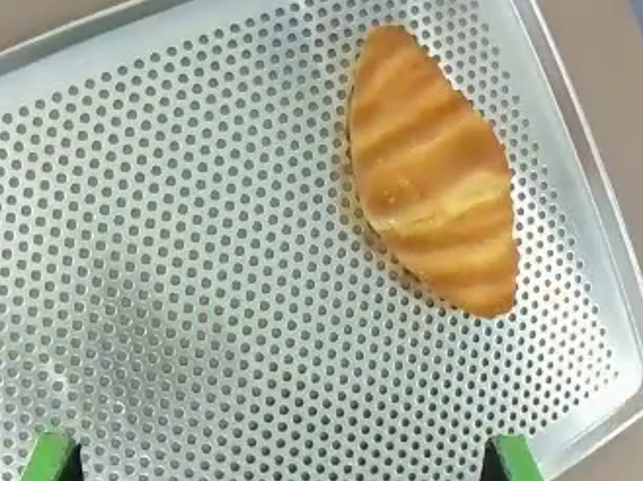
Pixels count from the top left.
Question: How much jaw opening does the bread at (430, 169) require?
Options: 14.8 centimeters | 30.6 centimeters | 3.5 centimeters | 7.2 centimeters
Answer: 7.2 centimeters

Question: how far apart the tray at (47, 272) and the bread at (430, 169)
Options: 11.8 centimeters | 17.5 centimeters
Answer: 17.5 centimeters

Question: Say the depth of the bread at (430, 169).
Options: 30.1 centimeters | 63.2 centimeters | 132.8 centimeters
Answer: 30.1 centimeters

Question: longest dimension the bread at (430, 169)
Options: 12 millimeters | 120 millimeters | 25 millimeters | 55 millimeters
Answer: 120 millimeters

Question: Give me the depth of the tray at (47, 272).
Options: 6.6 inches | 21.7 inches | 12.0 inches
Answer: 12.0 inches

